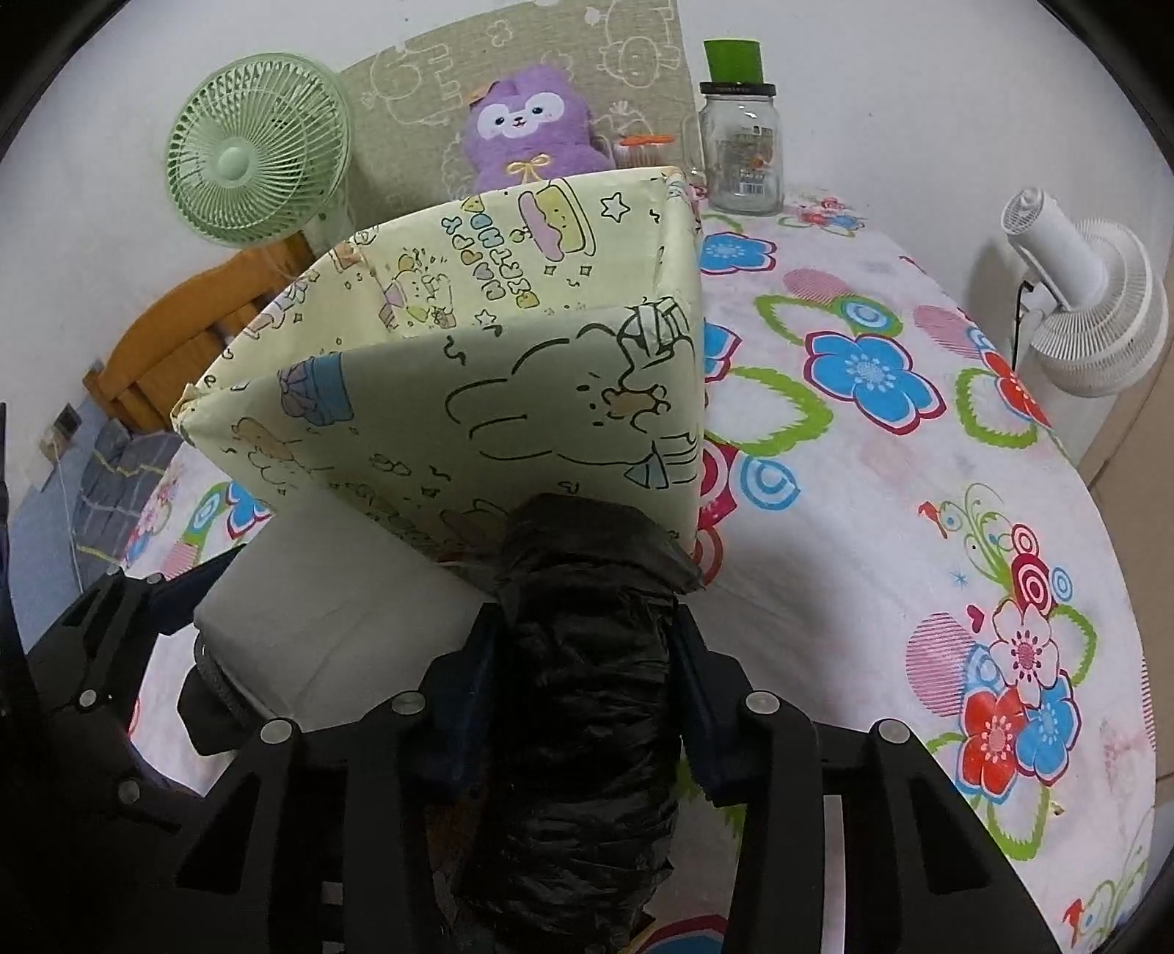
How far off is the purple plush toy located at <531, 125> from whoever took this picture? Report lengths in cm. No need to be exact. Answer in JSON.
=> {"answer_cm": 32}
